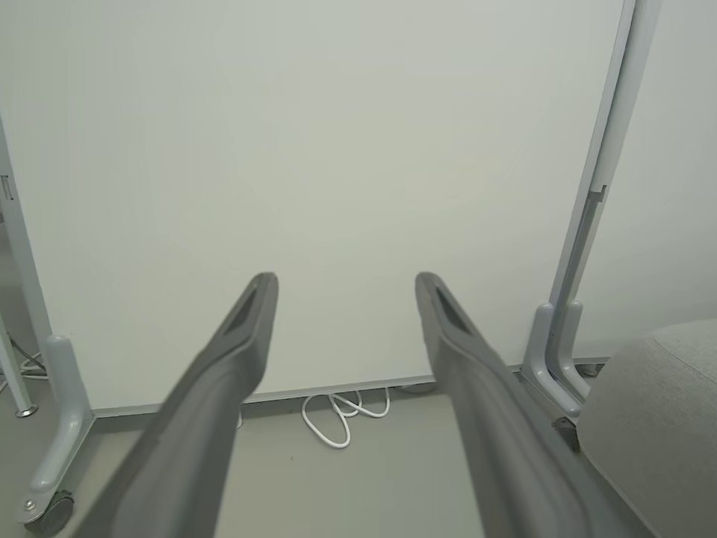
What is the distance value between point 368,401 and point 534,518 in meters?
0.840

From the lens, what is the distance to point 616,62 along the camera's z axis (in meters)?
0.626

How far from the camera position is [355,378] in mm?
777

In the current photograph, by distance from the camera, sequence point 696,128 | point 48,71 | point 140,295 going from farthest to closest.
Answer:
point 696,128 > point 140,295 > point 48,71

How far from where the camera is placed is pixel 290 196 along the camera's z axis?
1.966 feet

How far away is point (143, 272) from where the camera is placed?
1.959ft

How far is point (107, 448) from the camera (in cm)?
69.2

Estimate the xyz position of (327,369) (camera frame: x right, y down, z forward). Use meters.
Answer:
(-0.062, 0.205, 0.752)

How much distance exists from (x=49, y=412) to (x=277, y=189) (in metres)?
0.713

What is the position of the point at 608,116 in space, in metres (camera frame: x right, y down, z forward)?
(0.476, -0.291, 0.670)

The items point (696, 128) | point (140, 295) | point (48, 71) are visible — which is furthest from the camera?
point (696, 128)

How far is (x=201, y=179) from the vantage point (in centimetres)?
56.0

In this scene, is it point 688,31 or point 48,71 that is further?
point 688,31

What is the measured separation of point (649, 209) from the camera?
2.522 feet

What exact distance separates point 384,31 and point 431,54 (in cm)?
8.3

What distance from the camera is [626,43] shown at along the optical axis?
24.42 inches

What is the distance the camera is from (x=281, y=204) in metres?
0.601

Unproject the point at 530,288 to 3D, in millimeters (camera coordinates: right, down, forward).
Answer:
(371, 41, 782)

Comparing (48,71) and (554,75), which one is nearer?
(48,71)

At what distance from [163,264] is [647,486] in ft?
2.569

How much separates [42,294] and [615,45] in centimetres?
106.3

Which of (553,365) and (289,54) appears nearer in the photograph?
(289,54)

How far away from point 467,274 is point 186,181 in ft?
1.764
